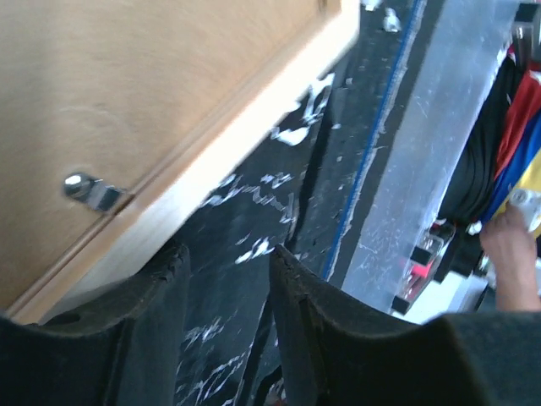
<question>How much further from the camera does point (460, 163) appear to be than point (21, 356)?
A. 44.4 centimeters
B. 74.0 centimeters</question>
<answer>B</answer>
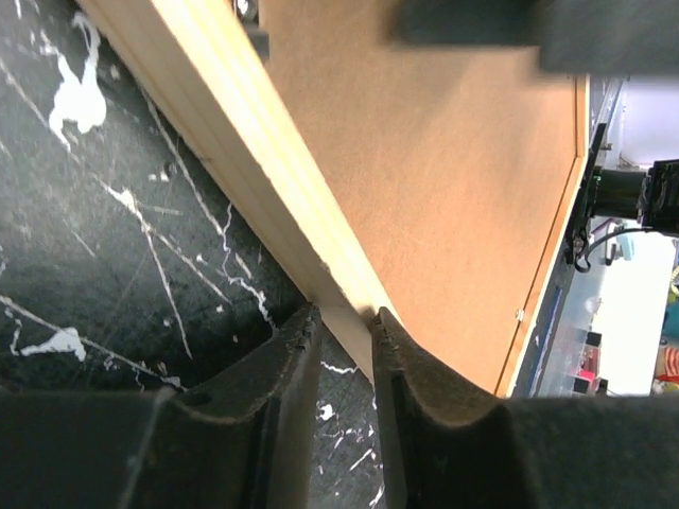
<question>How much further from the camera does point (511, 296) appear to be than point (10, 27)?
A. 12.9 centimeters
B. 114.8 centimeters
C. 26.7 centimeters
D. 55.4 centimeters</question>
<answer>C</answer>
